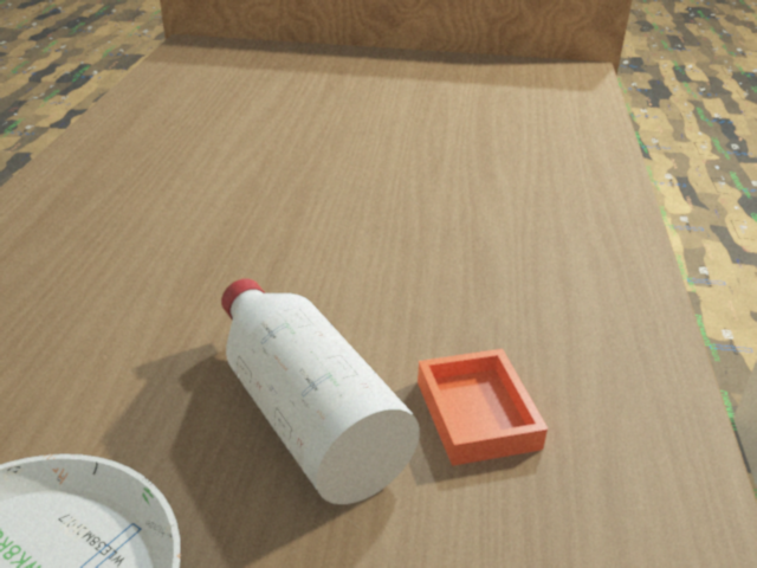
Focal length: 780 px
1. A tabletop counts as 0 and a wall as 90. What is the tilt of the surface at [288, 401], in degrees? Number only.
55
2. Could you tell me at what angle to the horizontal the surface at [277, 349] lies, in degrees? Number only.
31
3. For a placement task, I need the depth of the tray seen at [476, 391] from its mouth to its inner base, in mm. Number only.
13
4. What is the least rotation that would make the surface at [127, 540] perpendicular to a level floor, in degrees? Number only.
90
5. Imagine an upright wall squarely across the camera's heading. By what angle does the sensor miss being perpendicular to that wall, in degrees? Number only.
55
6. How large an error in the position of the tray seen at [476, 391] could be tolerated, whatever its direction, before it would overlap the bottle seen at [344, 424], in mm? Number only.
25
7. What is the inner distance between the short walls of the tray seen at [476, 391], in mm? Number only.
66
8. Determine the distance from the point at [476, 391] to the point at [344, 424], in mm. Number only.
136
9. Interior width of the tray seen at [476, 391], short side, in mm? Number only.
49
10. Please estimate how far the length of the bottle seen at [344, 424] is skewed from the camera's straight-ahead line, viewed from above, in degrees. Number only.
33
